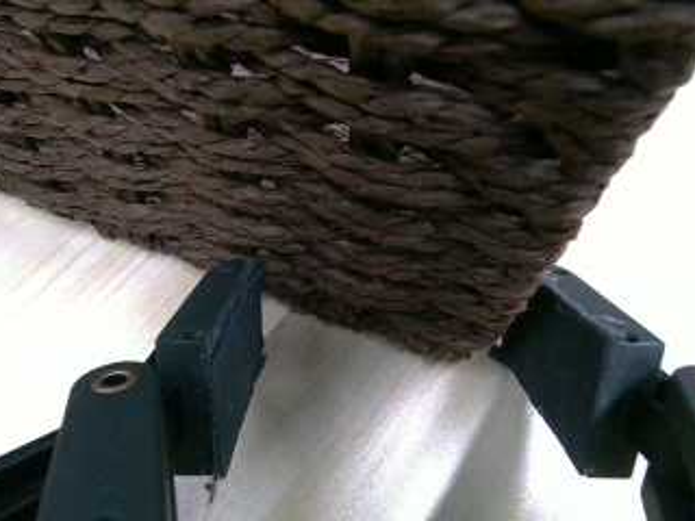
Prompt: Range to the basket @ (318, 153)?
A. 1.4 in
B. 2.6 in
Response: B

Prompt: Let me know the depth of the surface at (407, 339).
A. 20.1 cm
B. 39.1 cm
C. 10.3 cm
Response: C

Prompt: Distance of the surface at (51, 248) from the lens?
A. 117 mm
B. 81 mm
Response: A

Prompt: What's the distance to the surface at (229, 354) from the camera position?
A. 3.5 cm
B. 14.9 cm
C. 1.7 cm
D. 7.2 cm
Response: D

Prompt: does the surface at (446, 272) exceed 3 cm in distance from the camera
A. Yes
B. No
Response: A

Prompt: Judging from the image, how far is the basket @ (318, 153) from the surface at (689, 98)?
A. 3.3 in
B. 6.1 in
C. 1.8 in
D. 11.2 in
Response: B

